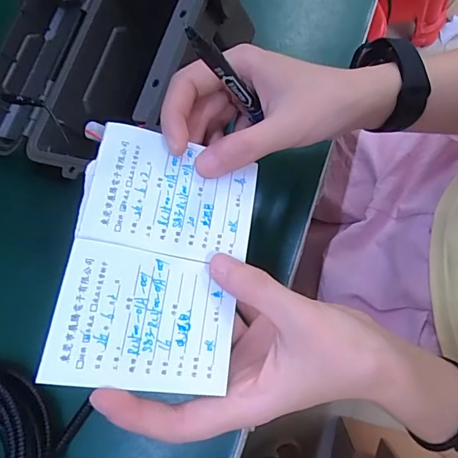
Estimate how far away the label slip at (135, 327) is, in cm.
21.4
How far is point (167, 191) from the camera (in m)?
0.24
